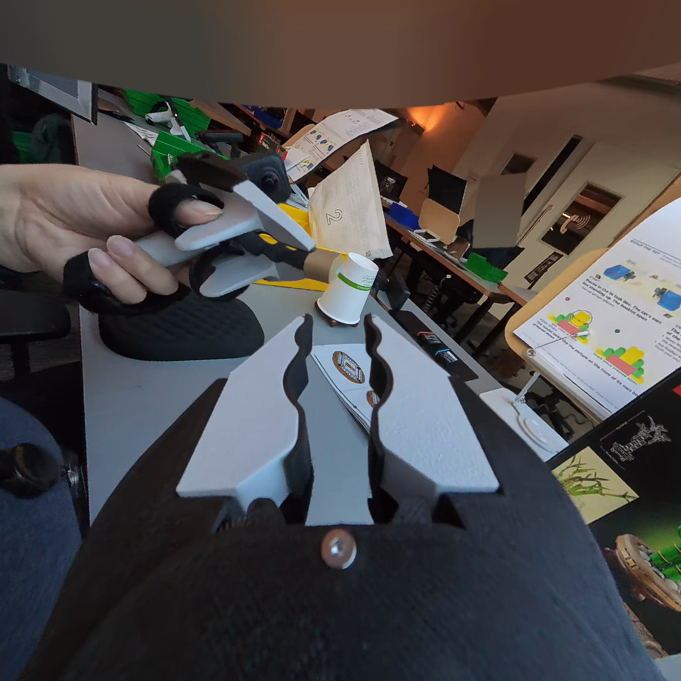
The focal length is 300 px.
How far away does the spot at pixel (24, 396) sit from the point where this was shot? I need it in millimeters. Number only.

317

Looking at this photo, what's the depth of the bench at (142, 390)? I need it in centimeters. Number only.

29.8

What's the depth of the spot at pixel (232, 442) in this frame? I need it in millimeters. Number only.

73

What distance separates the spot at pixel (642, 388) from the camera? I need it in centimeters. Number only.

43.3

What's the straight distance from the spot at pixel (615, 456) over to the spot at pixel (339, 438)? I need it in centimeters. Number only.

32.9

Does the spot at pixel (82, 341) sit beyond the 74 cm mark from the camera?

no

